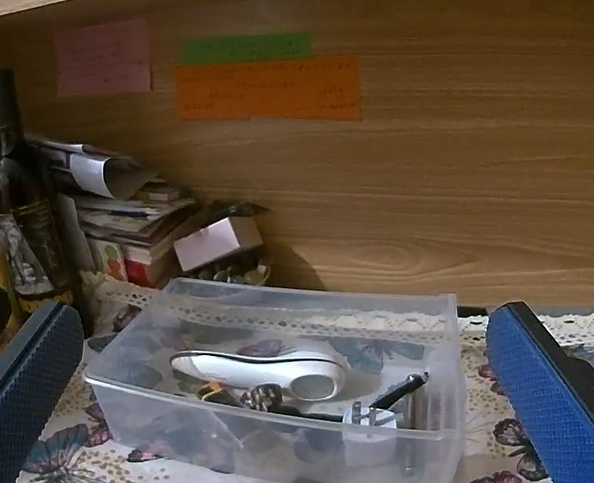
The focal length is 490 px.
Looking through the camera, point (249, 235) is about 52.8 cm away.
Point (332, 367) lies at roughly 38.4 cm from the camera.
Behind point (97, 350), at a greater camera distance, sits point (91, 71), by 8.8 cm.
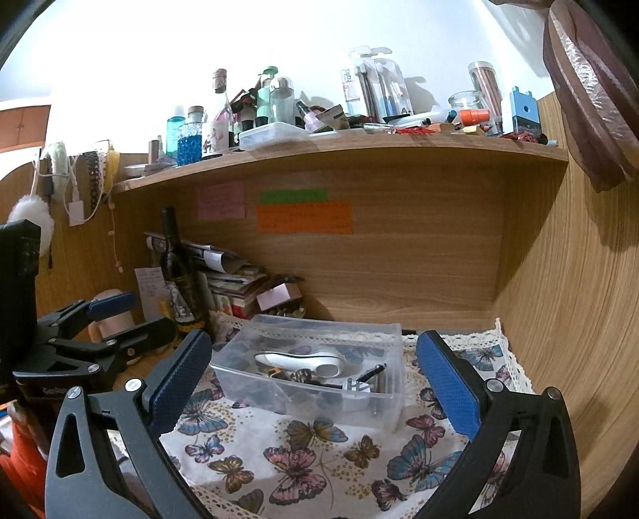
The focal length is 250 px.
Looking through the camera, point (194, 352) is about 9.3 cm away.
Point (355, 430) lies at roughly 26.3 cm from the camera.
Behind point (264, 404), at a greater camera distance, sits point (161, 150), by 10.3 cm.
